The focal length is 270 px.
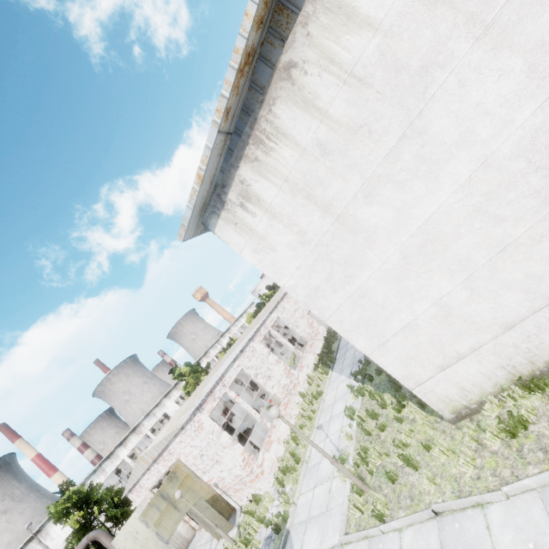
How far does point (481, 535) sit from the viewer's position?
15.4 ft

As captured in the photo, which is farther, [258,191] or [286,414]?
[286,414]

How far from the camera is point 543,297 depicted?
502 cm

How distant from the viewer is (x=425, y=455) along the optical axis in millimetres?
6742

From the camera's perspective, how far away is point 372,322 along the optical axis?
641 centimetres

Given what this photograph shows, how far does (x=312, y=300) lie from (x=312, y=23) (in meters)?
5.40

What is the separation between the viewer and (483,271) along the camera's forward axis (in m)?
5.21

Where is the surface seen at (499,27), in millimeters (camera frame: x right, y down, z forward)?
(3273, -3597, 3990)

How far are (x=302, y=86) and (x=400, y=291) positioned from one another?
14.9 feet

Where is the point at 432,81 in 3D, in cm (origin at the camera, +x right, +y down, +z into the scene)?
(258, -315, 447)

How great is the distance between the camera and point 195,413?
13281 millimetres

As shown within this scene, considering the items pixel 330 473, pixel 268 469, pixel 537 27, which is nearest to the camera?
pixel 537 27

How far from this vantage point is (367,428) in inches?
360

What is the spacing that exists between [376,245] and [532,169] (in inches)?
105

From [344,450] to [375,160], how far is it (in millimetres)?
9610

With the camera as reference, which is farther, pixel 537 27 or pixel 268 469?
pixel 268 469

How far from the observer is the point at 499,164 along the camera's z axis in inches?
179

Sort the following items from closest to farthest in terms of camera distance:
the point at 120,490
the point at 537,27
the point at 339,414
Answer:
the point at 537,27
the point at 339,414
the point at 120,490

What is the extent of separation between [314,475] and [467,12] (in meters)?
13.1

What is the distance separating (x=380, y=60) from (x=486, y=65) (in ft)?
5.16

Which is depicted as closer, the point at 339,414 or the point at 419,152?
the point at 419,152

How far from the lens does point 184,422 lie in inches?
498

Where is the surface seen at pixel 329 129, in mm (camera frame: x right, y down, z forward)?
(1061, -2787, 5262)
